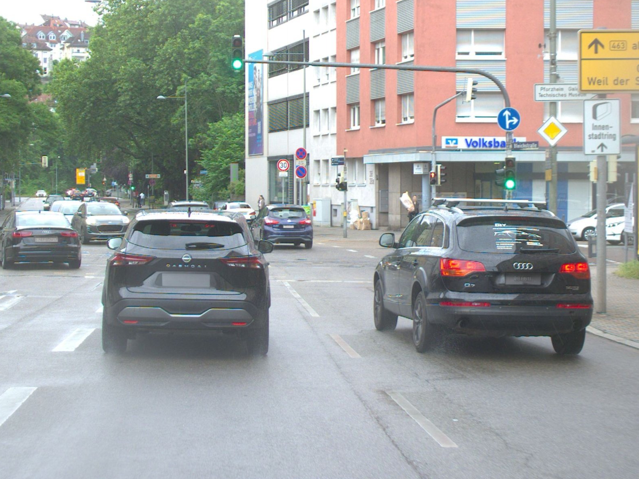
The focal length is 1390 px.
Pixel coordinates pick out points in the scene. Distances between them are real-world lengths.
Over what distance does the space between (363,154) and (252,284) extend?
56.2m

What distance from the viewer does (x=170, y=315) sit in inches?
555

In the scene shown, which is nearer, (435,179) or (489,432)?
(489,432)

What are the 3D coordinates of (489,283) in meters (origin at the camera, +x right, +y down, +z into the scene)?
(1.84, 0.47, 15.04)

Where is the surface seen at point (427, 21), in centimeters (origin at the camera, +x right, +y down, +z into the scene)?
(471, -948, 6066)

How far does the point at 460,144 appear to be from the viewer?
5991 centimetres

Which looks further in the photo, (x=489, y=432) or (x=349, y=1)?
(x=349, y=1)

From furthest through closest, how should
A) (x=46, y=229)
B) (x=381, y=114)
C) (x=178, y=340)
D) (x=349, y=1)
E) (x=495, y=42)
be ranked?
(x=349, y=1)
(x=381, y=114)
(x=495, y=42)
(x=46, y=229)
(x=178, y=340)

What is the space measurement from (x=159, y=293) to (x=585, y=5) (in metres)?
49.9

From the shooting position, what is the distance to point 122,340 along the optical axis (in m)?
14.6

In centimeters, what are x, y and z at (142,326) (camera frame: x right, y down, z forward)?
(-181, 89, 1415)

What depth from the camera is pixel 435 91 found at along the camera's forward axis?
60690mm

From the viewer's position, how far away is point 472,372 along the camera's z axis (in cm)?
1469

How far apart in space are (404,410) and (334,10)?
217 feet

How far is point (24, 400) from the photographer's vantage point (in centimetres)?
1144

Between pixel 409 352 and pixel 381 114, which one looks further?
pixel 381 114

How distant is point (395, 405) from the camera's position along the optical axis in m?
11.7

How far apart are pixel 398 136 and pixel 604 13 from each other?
1083 cm

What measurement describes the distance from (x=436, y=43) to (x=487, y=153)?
5321 mm

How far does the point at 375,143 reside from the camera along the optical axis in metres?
68.2

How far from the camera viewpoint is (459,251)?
1556 centimetres

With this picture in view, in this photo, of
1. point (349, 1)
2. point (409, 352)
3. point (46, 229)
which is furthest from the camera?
point (349, 1)

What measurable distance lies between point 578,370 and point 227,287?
3.95 meters
